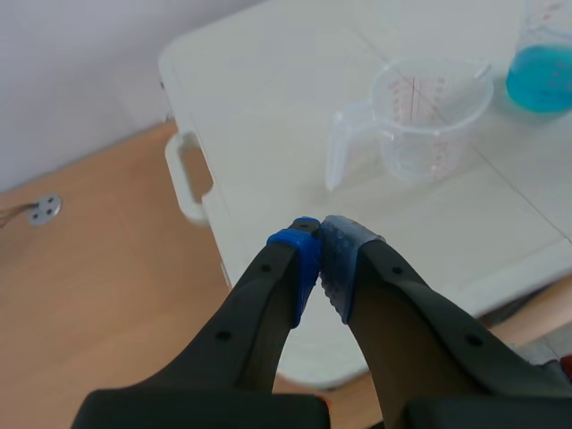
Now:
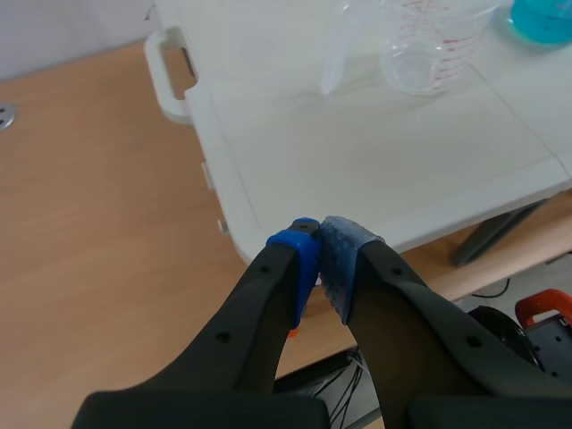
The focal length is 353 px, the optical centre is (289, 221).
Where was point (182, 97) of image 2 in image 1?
[200, 201]
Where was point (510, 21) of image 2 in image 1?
[506, 93]
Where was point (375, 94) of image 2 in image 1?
[378, 183]
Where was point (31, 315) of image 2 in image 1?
[80, 398]
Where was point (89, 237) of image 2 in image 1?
[128, 317]
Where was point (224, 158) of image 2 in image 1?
[240, 263]
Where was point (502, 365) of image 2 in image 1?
on the gripper
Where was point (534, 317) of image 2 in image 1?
out of view
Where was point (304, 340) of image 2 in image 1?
[336, 415]
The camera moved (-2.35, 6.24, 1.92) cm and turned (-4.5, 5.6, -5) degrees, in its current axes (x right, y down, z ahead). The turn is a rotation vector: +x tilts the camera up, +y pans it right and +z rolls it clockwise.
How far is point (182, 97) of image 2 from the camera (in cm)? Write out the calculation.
Match in image 1: (200, 201)
Lens distortion: small
With the camera's turn undone = (200, 201) rotated by (4.5, -5.6, 5) degrees = (165, 162)
Parallax in y = 162 - 97 = 65 px
Pixels from centre = 162 - 221 = -59 px
Depth = (focal length × move down - pixels from centre × move ahead) / parallax = (353 × 6.24 - (-59) × 1.92) / 65 = (2202.72 - (-113.28)) / 65 = 2316 / 65 = 35.6 cm
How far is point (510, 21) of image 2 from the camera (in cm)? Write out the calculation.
Match in image 1: (506, 93)
Lens distortion: small
With the camera's turn undone = (506, 93) rotated by (4.5, -5.6, 5) degrees = (477, 86)
Parallax in y = 86 - 21 = 65 px
Pixels from centre = 86 - 221 = -135 px
Depth = (focal length × move down - pixels from centre × move ahead) / parallax = (353 × 6.24 - (-135) × 1.92) / 65 = (2202.72 - (-259.2)) / 65 = 2461.92 / 65 = 37.9 cm
